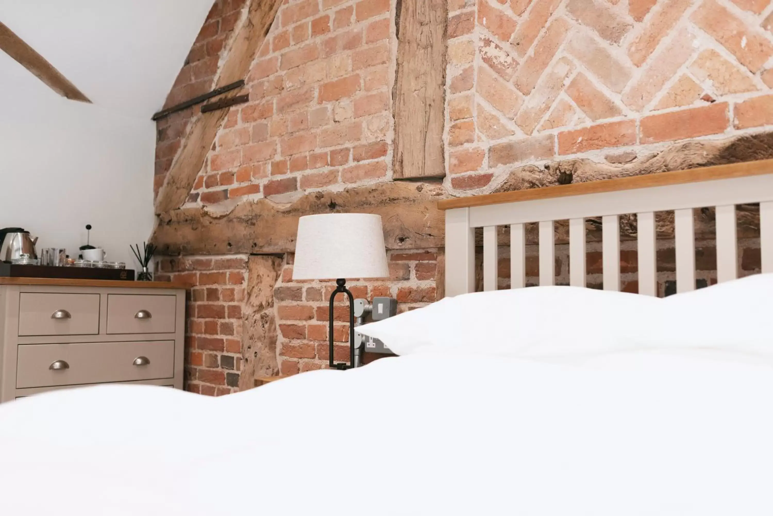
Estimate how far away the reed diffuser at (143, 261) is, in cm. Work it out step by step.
Edge pixels: (143, 242), (143, 281)
Actual span ≈ 21.1 cm
Span in the image = 281 − 242 = 39 px
Focal length ≈ 630 px
Depth = focal length × actual span ÷ span in the image = 630 × 21.1 ÷ 39 = 340.8 cm
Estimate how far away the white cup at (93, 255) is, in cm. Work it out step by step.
Edge pixels: (81, 256), (104, 253)
Actual span ≈ 11.8 cm
Span in the image = √((104 − 81)² + (256 − 253)²) = 23 px
Depth = focal length × actual span ÷ span in the image = 630 × 11.8 ÷ 23 = 323.2 cm
